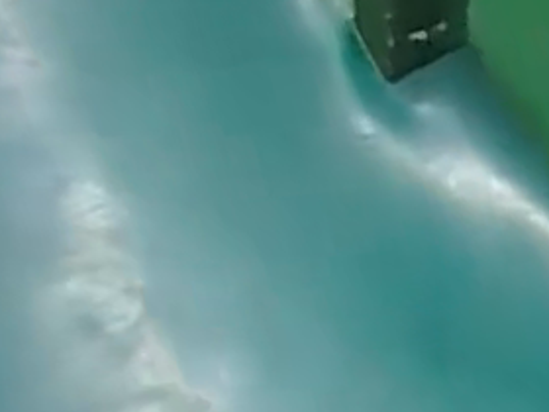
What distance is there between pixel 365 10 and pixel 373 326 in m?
0.140

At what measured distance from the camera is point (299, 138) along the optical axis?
55.7 cm

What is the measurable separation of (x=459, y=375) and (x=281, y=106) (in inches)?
6.65

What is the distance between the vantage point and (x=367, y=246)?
0.498 meters

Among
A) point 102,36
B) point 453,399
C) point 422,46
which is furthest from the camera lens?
point 102,36

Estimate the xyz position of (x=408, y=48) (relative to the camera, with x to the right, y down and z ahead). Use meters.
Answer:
(0.059, -0.070, 0.543)

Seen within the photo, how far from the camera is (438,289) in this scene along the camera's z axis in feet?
1.560

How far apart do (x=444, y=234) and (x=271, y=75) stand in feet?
0.475

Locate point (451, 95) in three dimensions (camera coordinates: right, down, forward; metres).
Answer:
(0.080, -0.050, 0.553)

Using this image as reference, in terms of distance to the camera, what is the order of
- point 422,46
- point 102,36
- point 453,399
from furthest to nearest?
point 102,36 → point 422,46 → point 453,399

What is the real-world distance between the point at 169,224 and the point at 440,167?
125 mm

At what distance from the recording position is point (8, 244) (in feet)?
1.827

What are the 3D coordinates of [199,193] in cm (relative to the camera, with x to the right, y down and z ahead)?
(-3.3, -0.6, 55.8)

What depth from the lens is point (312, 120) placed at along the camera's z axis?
56.1 cm

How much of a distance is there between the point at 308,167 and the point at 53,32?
0.572 feet

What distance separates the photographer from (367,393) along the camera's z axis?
471mm

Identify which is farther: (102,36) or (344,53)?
(102,36)

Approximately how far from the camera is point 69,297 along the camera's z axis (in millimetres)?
514

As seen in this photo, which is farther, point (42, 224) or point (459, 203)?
point (42, 224)

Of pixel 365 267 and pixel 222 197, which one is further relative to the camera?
pixel 222 197

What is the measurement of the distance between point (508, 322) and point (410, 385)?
0.143 ft

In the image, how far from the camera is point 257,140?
56.6 centimetres

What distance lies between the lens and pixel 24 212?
57.6cm
